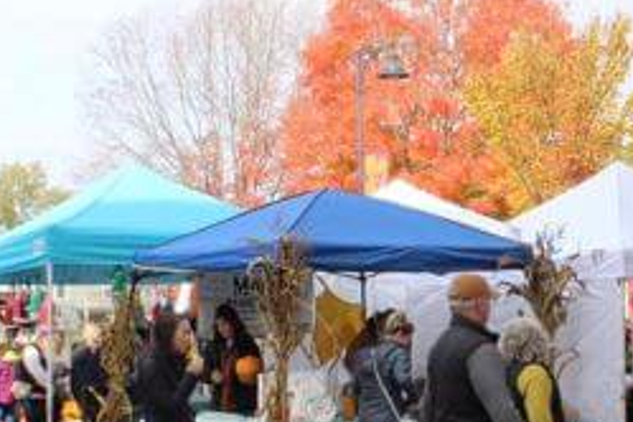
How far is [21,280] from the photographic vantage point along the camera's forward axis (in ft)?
46.5

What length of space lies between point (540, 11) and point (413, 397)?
24055mm

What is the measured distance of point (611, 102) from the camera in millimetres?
29266

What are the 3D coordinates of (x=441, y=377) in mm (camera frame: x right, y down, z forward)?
(602, 805, 5467)

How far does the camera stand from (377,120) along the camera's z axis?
30653 millimetres

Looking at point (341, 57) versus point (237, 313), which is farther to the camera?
point (341, 57)

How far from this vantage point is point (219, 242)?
9410mm

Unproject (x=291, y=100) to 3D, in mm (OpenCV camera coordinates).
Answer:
(-680, -3130, 32831)

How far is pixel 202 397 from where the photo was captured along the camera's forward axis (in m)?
12.2

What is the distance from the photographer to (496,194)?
29474 millimetres

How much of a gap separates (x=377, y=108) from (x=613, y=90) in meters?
6.27

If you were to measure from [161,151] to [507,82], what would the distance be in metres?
11.2

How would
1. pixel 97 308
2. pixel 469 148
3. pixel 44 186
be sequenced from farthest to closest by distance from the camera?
pixel 44 186 → pixel 469 148 → pixel 97 308

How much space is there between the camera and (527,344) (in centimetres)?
642

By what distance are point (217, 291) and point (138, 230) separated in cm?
110

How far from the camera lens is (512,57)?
1111 inches

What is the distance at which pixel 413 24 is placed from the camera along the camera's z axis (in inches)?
1245

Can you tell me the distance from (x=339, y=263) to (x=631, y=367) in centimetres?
585

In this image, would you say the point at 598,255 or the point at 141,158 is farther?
the point at 141,158

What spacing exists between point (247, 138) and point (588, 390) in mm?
22872

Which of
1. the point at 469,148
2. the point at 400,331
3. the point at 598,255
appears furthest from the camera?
the point at 469,148

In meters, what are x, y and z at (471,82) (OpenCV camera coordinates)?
(3.98, -3.29, 29.12)

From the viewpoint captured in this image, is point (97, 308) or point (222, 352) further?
point (97, 308)
